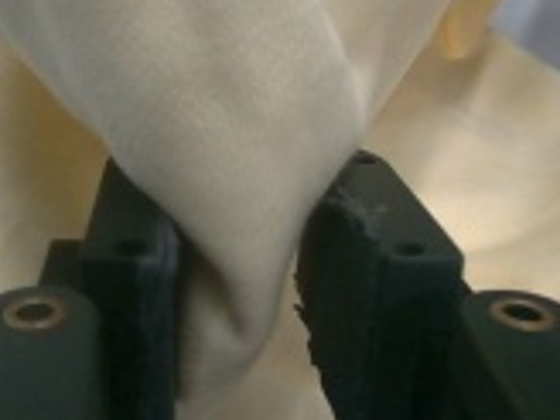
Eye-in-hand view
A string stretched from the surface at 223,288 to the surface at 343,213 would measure 1.7 cm.
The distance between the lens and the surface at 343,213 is 8.4 cm.
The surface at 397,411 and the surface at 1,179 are 5.7 cm apart.
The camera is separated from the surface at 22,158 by 9.6 cm.
